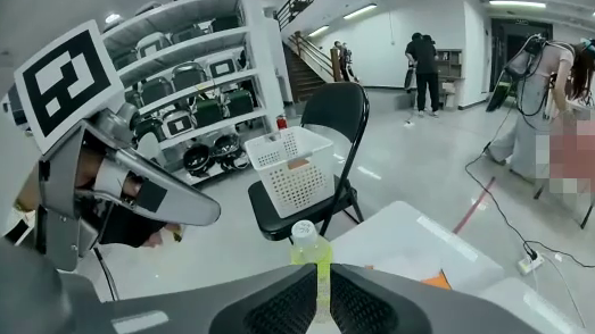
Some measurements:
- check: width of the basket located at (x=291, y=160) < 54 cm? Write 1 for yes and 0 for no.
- 1
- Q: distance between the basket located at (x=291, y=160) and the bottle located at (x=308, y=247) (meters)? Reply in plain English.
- The estimated distance from the bottle located at (x=308, y=247) to the basket located at (x=291, y=160) is 0.302 m.
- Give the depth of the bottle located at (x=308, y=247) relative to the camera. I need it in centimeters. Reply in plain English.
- The bottle located at (x=308, y=247) appears at a camera distance of 21.1 cm.
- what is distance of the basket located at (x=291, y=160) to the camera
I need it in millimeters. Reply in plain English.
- In camera coordinates, the basket located at (x=291, y=160) has a depth of 471 mm.
